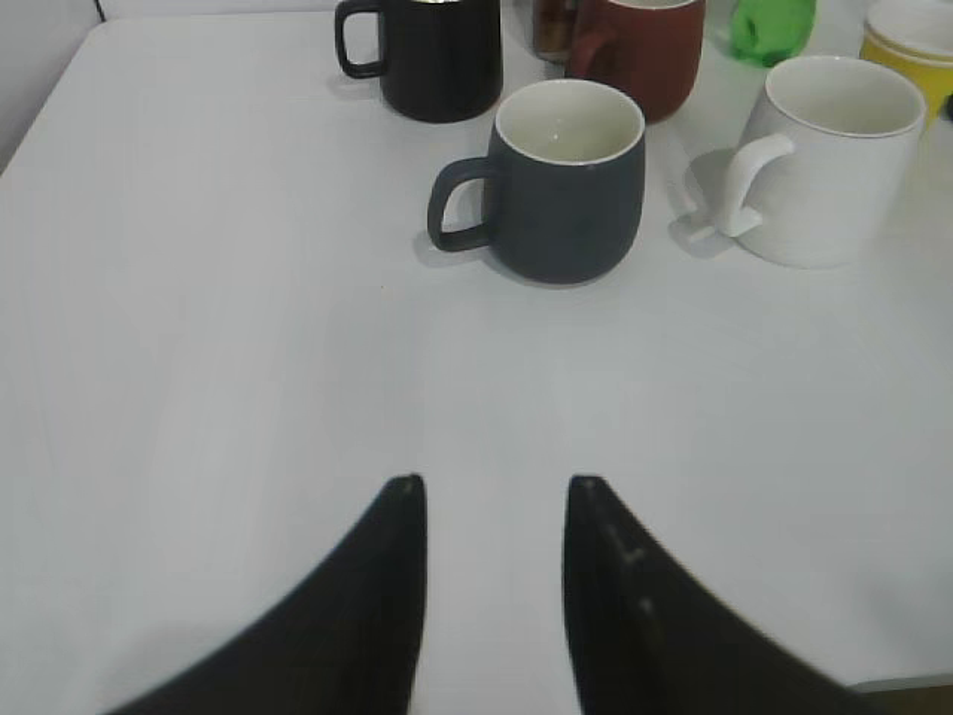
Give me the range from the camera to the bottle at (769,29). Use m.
about 0.555 m

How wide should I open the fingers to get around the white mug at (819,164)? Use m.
about 0.084 m

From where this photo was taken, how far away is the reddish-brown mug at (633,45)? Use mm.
about 472 mm

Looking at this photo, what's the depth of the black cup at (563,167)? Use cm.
about 35.0 cm

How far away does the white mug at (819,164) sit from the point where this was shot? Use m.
about 0.372 m

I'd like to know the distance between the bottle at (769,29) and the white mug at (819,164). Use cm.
about 23.7 cm

